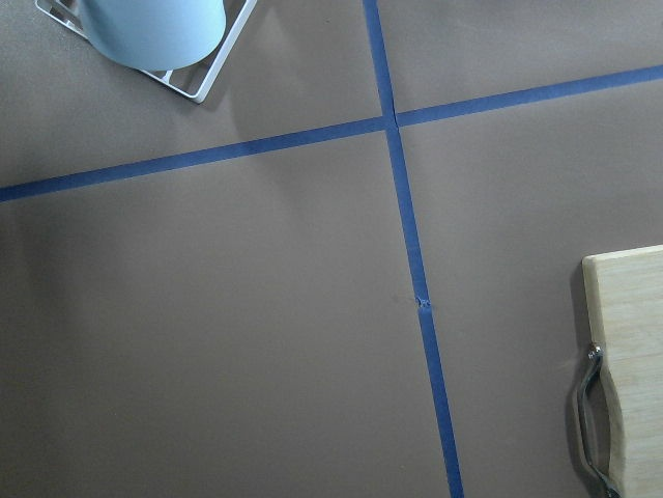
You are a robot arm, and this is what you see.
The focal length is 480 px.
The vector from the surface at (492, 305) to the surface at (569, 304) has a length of 5.4 centimetres.
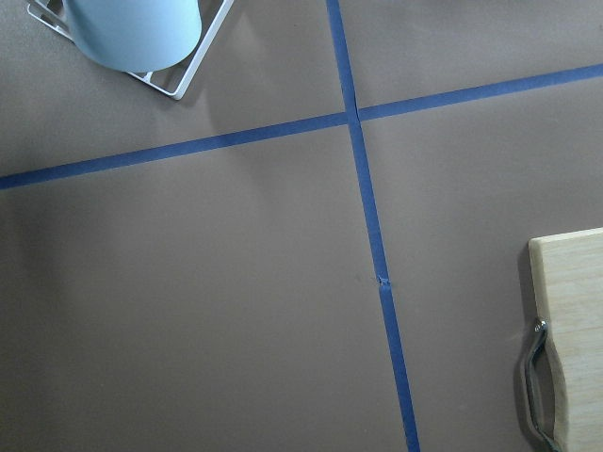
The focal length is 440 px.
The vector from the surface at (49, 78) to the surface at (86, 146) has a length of 6.0 centimetres.
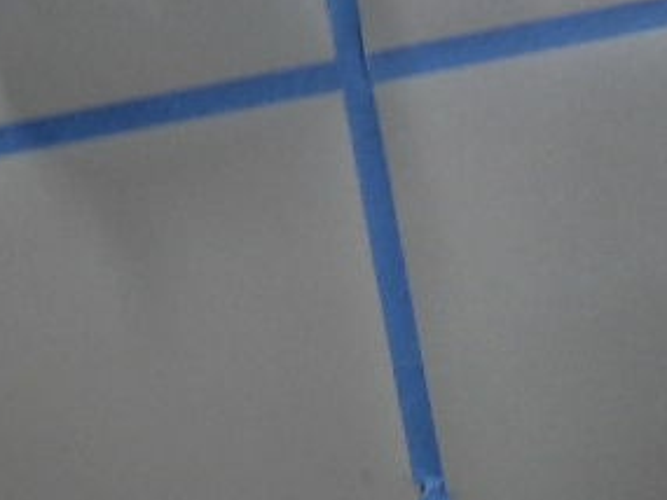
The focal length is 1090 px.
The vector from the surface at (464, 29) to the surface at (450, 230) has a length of 6.2 centimetres.
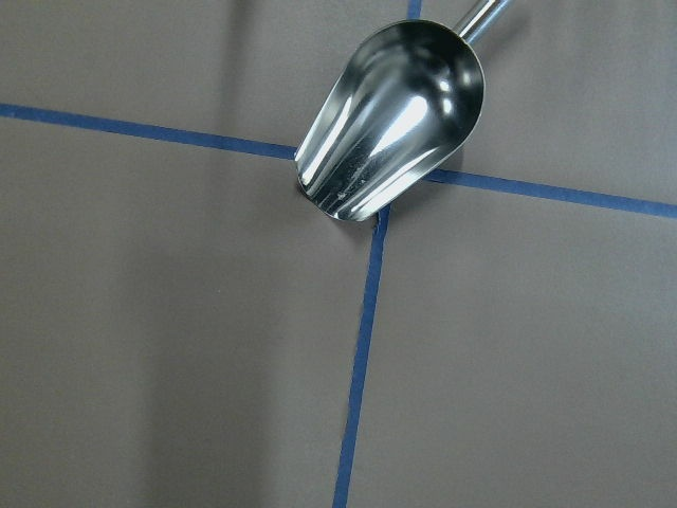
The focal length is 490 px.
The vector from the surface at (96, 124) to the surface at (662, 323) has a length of 45.5 centimetres.
